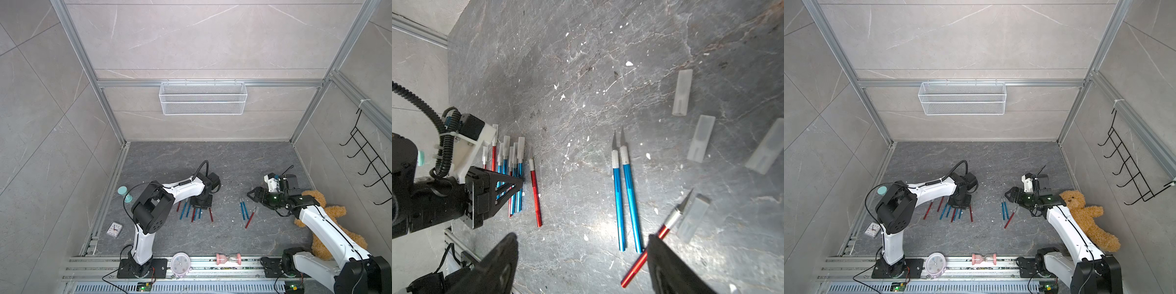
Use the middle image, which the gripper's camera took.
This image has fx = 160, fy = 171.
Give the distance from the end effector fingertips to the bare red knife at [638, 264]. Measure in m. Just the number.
0.136
